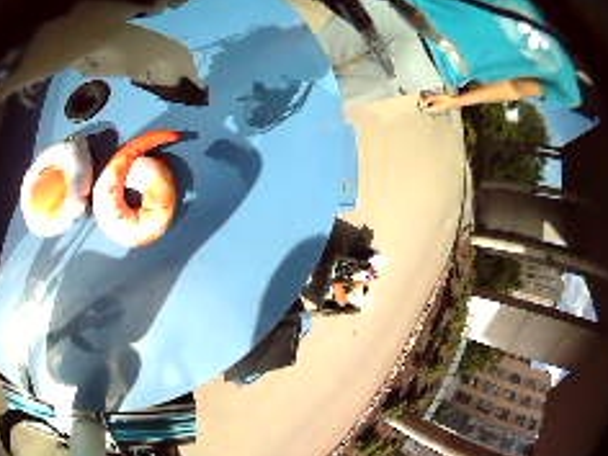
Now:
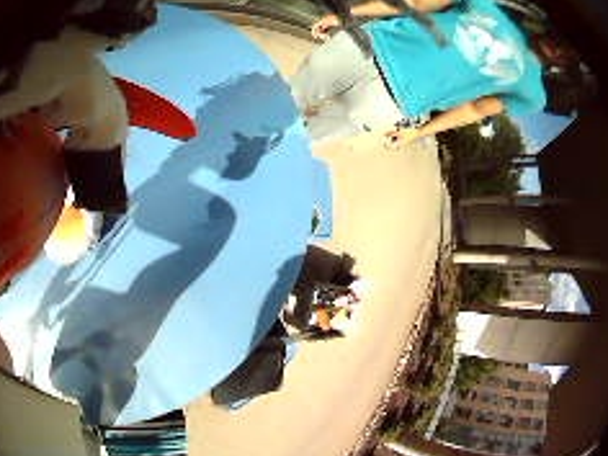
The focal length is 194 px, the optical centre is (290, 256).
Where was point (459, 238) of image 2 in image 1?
[478, 221]
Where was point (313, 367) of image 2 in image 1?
[325, 342]
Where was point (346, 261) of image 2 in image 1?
[366, 234]
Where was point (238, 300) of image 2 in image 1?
[255, 275]
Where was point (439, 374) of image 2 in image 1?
[444, 357]
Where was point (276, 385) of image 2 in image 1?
[289, 360]
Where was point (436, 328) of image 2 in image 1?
[447, 310]
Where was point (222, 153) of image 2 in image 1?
[243, 103]
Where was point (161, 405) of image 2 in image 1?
[167, 392]
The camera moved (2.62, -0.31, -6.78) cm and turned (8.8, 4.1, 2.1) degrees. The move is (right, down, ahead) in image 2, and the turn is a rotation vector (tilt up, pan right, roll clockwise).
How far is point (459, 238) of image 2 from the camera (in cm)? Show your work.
Same point in image 1: (478, 221)
Lens distortion: too large to triangulate
Estimated depth ≈ 635.2 cm
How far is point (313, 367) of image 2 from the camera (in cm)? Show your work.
Same point in image 1: (325, 342)
Lens distortion: too large to triangulate
Estimated depth ≈ 165.6 cm
